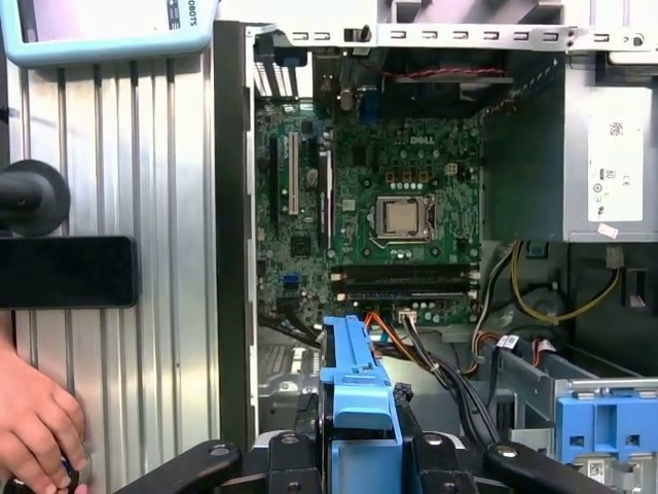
Could you tell me how far apart the spot at (541, 363) and the spot at (268, 309) really are?
Roughly 28.0 cm.

Could you tell me how far apart the spot at (247, 244) and the spot at (300, 282) really are?
Roughly 15.8 cm.

Could you tell me how far apart the spot at (98, 219) and the spot at (513, 318) really are?
Roughly 47.3 cm.

Quick one: depth of the spot at (513, 318)?
It's 45.0 cm away.

Depth reading at the spot at (268, 309)?
That's 43.5 cm.

Say the depth of the spot at (541, 363).
Looks like 39.6 cm.

Work out how far the spot at (330, 64) is from the camera's viewpoint.
About 34.0 cm from the camera.

